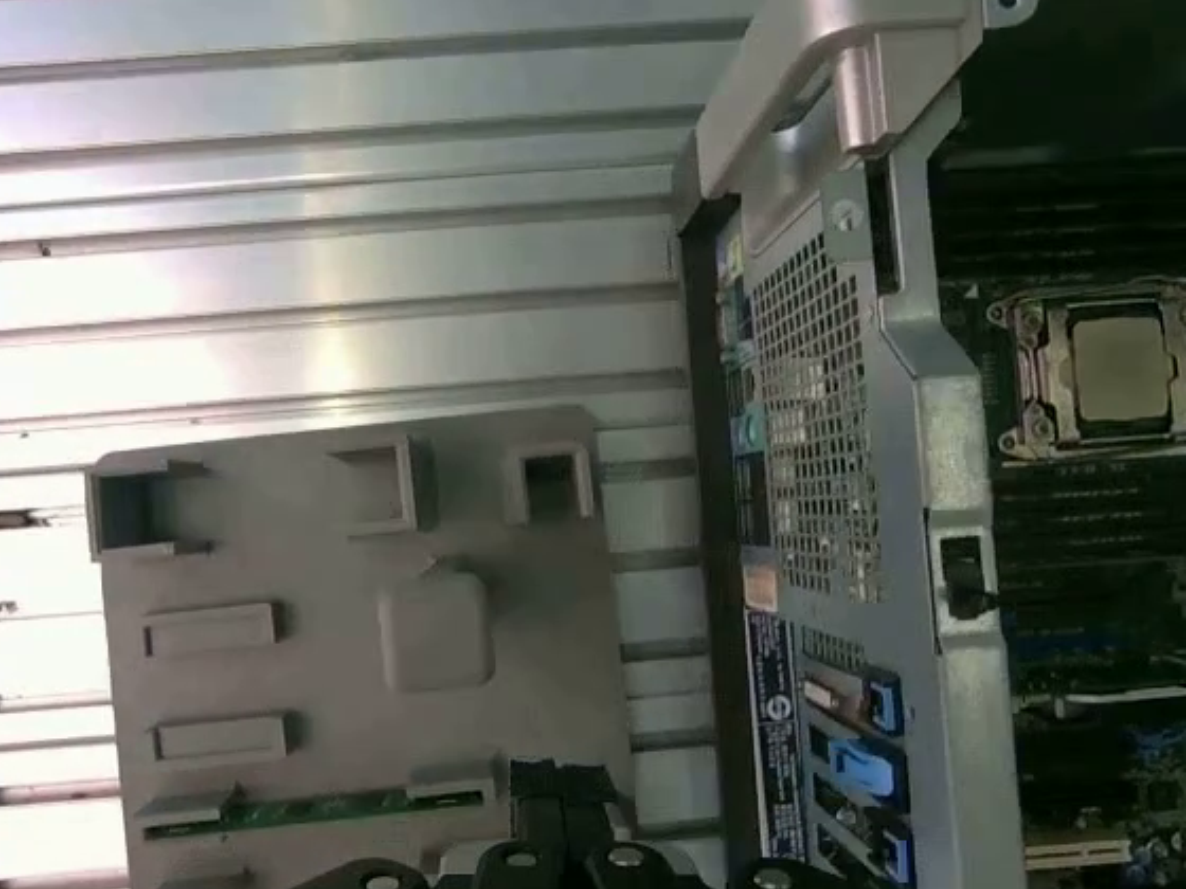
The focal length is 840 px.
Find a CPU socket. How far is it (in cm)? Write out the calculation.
Pixel: (1098, 350)
Edge pixels: (1085, 288), (1098, 451)
Apparent size = √((1098 - 1085)² + (451 - 288)²) = 164 px
Real size ≈ 7.0 cm
Depth = focal length · real size / apparent size = 840 · 7.0 / 164 = 35.9 cm
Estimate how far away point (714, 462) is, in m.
0.354
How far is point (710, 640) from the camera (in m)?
0.356
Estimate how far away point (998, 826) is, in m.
0.198
